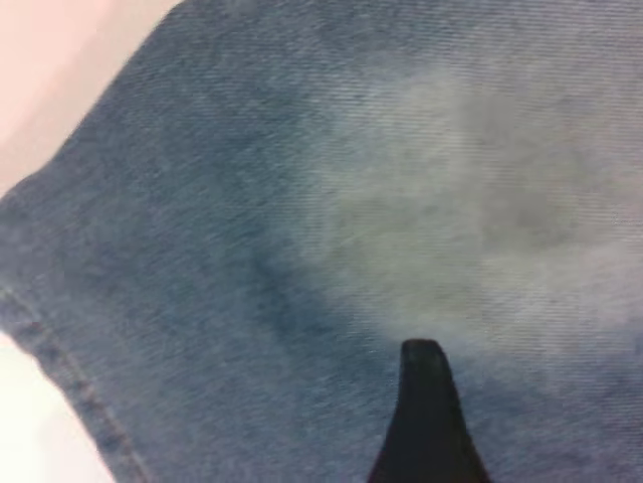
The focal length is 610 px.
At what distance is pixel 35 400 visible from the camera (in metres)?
0.25

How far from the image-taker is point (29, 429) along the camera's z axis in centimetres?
25.5

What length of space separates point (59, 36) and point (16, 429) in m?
0.16

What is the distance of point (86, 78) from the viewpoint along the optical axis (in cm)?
21.2

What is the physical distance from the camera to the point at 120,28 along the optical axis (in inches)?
8.09

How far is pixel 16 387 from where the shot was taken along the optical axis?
250mm

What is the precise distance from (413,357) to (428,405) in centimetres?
1.8

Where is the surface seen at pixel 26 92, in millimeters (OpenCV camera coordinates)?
(-104, -54, 215)

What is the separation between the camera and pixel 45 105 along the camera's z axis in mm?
216

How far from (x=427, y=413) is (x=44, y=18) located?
18.7cm

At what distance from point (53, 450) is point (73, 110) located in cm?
14.0

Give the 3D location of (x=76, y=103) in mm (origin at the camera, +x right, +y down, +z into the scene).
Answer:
(-86, -50, 214)

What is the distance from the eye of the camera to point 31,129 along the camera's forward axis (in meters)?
0.22

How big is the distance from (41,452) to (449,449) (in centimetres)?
22.5

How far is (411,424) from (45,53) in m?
0.18

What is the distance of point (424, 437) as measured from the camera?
90mm

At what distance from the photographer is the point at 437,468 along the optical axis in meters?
0.08

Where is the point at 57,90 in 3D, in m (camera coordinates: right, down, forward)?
(-0.093, -0.055, 0.214)
